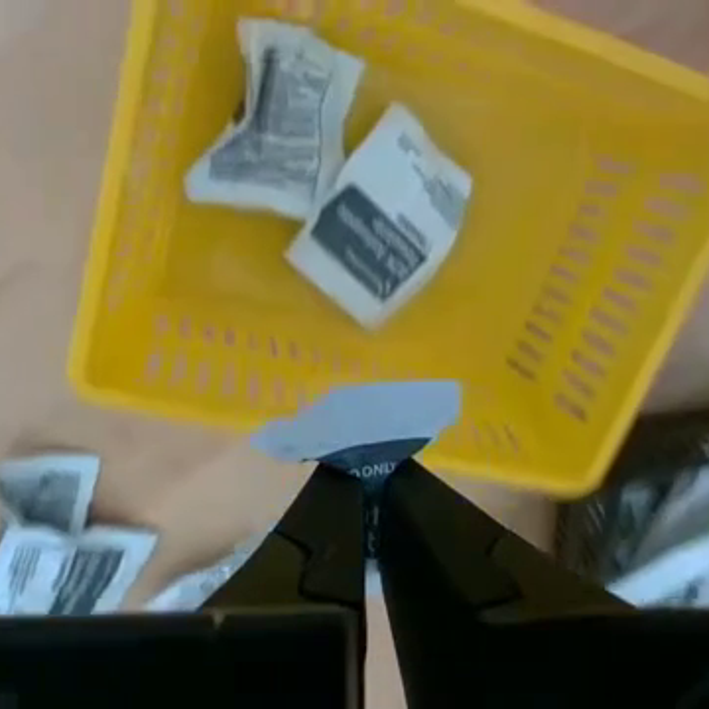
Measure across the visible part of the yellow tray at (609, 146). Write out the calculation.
Physical size ≈ 15.0 cm
Edges: (107, 163), (702, 281)
Size in the image = √((702 − 107)² + (281 − 163)²) = 607 px
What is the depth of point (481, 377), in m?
0.225
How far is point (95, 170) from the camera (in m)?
0.187
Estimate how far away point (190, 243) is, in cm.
19.5
